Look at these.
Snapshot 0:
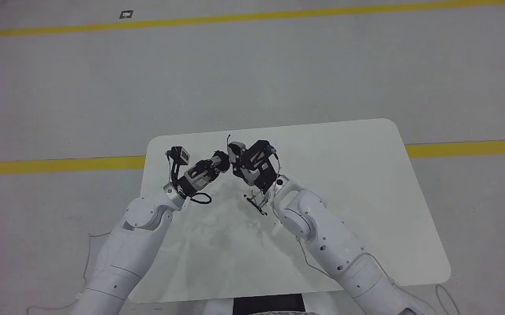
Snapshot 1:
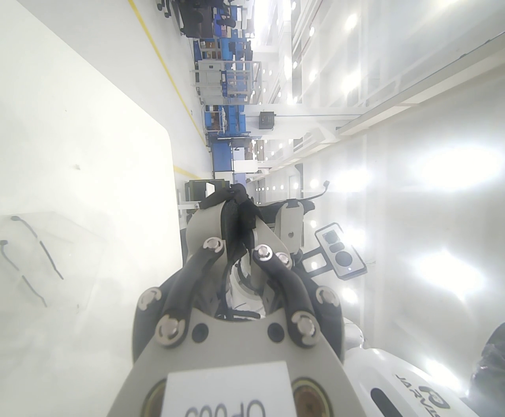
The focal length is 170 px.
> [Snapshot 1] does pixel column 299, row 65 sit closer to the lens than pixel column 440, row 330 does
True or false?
false
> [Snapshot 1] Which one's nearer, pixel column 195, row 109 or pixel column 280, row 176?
pixel column 195, row 109
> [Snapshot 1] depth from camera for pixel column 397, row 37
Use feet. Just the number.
11.1
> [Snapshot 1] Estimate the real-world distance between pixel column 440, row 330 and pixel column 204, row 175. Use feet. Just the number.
19.7
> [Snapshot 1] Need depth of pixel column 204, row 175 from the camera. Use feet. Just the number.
17.3
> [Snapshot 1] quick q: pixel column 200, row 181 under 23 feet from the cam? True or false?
true
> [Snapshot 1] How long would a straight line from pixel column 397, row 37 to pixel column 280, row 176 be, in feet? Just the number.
15.1
